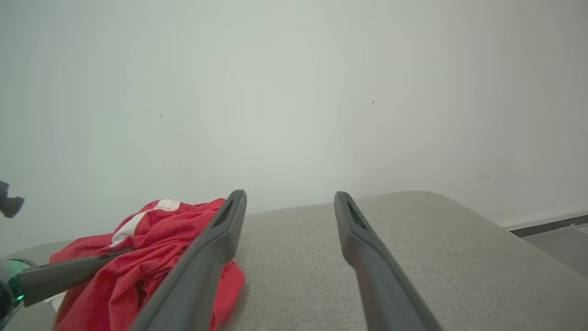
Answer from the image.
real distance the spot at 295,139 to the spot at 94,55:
20.7 inches
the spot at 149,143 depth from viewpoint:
23.3 inches
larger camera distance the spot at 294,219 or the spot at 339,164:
The spot at 339,164
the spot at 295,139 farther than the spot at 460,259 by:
12.7 inches
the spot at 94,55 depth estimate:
20.6 inches
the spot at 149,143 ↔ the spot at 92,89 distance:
7.3 inches
